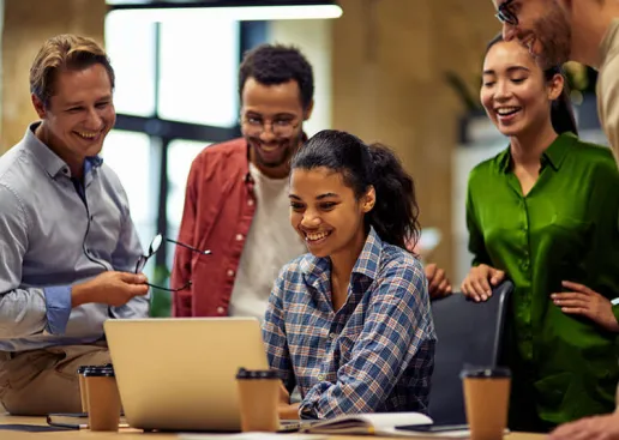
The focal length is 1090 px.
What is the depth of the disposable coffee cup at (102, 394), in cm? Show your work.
Edges: (100, 366), (105, 431)
Actual span ≈ 13.2 cm
Span in the image = √((105 − 100)² + (431 − 366)²) = 65 px
Distance from the camera = focal length × actual span ÷ span in the image = 1090 × 13.2 ÷ 65 = 221.4 cm
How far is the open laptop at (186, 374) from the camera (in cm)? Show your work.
Edges: (113, 367), (268, 367)
Actual span ≈ 29.6 cm
Span in the image = 268 − 113 = 155 px
Distance from the camera = focal length × actual span ÷ span in the image = 1090 × 29.6 ÷ 155 = 208.2 cm
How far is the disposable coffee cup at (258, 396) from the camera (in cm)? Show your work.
Edges: (259, 369), (259, 431)
Actual span ≈ 11.0 cm
Span in the image = 431 − 369 = 62 px
Distance from the camera = focal length × actual span ÷ span in the image = 1090 × 11.0 ÷ 62 = 193.4 cm
